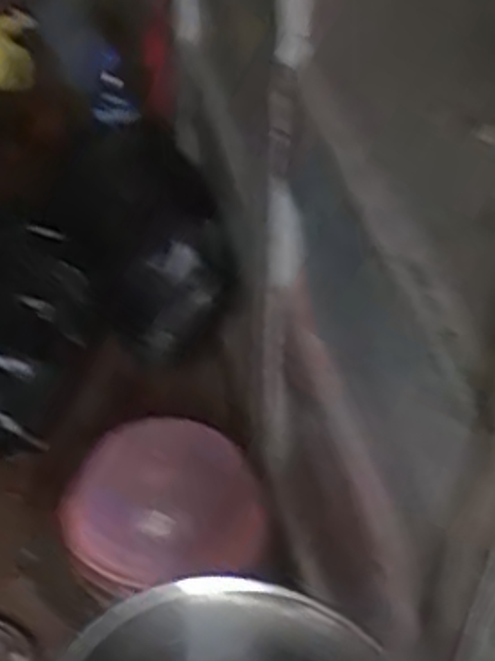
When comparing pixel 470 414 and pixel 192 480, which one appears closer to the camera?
pixel 470 414

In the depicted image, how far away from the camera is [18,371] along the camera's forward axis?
1590 millimetres

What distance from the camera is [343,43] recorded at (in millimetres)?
973

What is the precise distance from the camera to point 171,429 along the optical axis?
5.261 ft

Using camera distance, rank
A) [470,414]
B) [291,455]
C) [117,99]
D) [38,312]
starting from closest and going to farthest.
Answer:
[470,414], [291,455], [38,312], [117,99]

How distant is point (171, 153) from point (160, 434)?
0.571 metres

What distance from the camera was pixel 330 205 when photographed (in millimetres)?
1085

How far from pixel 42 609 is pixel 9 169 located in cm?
91.2

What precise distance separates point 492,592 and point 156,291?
101.1 centimetres

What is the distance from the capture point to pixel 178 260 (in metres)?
1.635

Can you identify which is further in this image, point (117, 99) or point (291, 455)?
point (117, 99)

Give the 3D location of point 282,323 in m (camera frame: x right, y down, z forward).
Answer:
(0.046, -0.009, 1.391)

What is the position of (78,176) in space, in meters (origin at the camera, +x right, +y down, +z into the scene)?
(-0.313, -0.284, 1.866)

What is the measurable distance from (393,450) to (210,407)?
63.9 centimetres

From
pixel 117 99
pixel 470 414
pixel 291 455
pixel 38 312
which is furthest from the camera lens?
pixel 117 99

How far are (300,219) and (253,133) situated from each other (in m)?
0.412

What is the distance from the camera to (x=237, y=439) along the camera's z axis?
1573mm

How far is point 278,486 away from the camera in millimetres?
1505

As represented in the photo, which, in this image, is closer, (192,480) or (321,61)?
(321,61)

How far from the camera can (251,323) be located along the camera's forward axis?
155.4 cm

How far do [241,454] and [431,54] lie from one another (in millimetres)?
898

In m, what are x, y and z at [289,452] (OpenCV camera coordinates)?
(0.059, 0.175, 1.462)

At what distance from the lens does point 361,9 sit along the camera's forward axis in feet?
2.998
